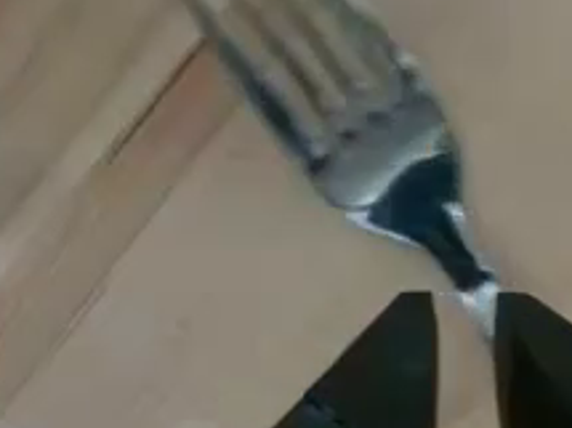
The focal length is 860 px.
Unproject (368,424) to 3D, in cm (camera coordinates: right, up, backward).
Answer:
(0.7, -1.7, -7.0)

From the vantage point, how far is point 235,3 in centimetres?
15.0

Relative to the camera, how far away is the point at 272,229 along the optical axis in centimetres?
16.3

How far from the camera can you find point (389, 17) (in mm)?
152

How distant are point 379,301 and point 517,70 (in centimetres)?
5.2

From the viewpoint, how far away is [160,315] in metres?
0.167

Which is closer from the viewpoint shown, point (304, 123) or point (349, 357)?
point (349, 357)

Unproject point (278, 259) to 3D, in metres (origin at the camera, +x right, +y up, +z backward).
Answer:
(-0.001, -0.008, -0.165)

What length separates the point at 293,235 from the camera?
163 millimetres

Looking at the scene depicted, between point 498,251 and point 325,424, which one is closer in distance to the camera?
point 325,424

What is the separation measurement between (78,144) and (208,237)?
28mm

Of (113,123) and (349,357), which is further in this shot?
(113,123)

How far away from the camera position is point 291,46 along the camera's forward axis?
150mm

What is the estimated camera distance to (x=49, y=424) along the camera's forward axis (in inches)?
6.77

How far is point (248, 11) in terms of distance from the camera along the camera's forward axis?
5.91 inches

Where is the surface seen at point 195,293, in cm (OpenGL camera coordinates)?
(-1.6, -1.5, -16.6)

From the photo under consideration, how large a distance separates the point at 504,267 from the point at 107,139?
79 millimetres

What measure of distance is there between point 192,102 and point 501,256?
0.066 m

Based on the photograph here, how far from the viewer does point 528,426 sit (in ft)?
0.280

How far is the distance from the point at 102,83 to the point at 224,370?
0.059 metres
